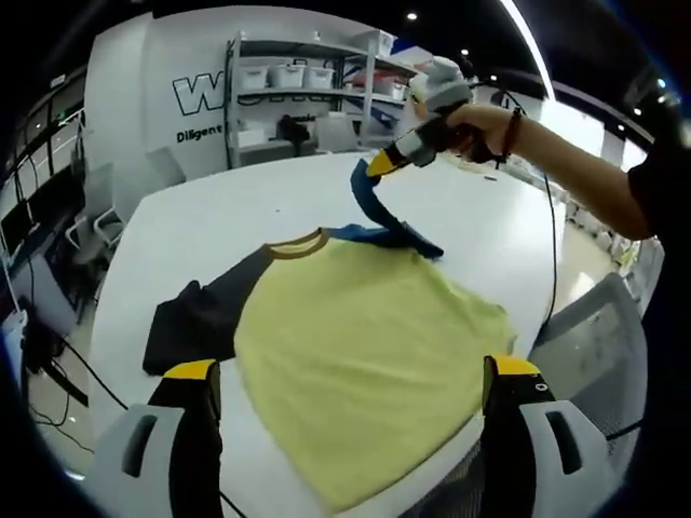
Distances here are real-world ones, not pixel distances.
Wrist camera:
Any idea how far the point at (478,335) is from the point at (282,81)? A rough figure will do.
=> 233 centimetres
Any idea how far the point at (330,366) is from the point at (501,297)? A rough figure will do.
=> 31 centimetres
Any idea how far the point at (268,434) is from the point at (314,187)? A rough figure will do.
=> 67 centimetres
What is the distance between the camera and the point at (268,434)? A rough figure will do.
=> 16 centimetres
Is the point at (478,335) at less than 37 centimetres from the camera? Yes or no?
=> Yes
